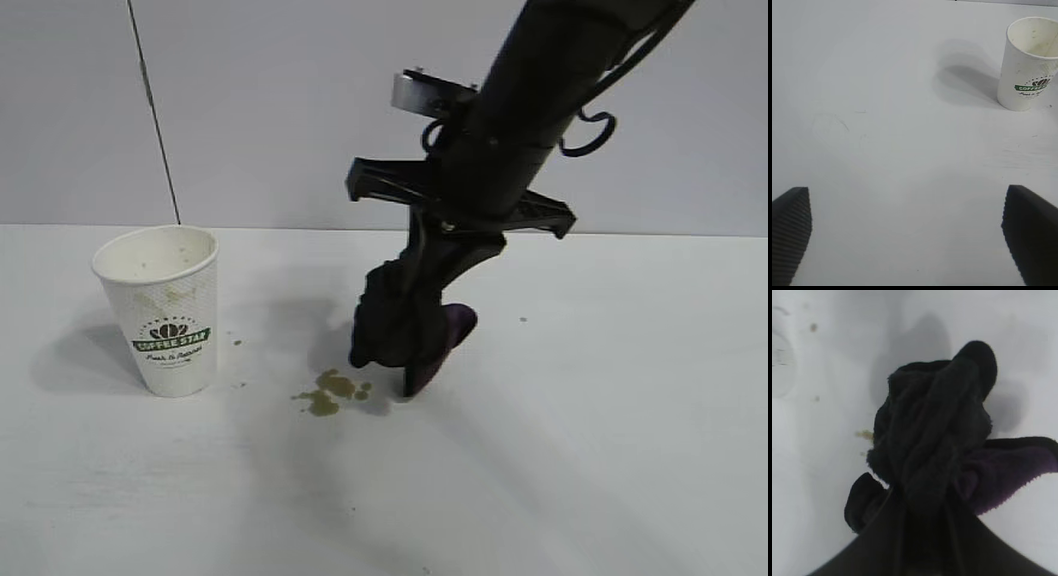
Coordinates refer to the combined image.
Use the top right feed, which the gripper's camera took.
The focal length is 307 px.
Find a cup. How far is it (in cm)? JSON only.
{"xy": [1034, 62], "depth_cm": 38.6}
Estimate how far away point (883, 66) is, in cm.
53.4
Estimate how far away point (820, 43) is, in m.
0.57
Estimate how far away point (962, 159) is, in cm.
42.6
